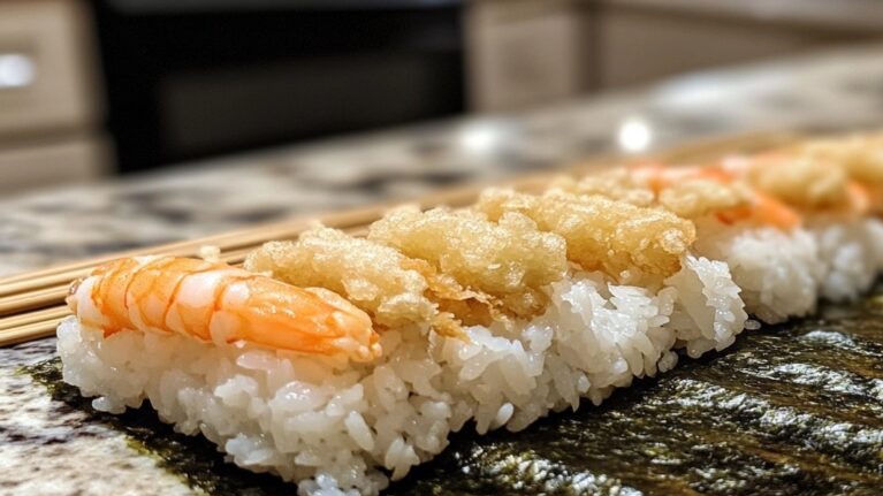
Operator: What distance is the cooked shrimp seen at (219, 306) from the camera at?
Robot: about 26.8 cm
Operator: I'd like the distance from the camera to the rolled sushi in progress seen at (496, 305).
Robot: about 28.5 cm
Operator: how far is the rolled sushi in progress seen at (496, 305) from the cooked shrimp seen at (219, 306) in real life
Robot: about 4.6 cm
